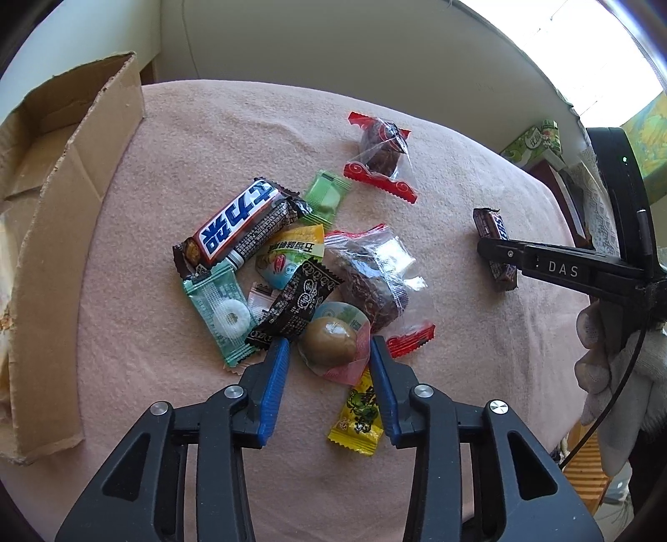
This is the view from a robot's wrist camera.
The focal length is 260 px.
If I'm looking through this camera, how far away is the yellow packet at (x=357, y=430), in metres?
~0.110 metres.
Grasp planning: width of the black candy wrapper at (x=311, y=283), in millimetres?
~19 millimetres.
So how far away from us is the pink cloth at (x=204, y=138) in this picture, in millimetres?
~152 millimetres.
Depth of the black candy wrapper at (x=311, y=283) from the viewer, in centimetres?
~11.9 centimetres.
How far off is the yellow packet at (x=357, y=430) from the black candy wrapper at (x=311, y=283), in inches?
~3.0 inches.
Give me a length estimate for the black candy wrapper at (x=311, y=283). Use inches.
~2.0 inches.
